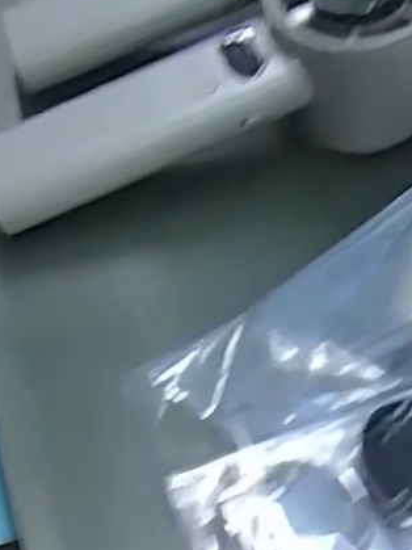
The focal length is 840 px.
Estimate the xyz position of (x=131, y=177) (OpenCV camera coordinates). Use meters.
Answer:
(-0.024, -0.031, 0.275)

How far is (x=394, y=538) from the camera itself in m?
0.20

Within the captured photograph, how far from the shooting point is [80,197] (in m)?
0.27

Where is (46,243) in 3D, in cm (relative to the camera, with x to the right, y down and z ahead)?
(-5.4, -1.0, 28.0)

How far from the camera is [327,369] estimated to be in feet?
0.72

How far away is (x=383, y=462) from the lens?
8.11 inches

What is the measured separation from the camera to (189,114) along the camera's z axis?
0.27m

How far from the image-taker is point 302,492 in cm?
20.7

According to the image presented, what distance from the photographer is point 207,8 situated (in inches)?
12.10

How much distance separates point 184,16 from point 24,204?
0.311 feet

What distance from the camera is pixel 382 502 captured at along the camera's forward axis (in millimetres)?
203

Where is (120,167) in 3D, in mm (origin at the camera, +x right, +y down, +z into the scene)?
(-28, -34, 272)

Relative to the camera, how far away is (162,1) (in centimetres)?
30.4
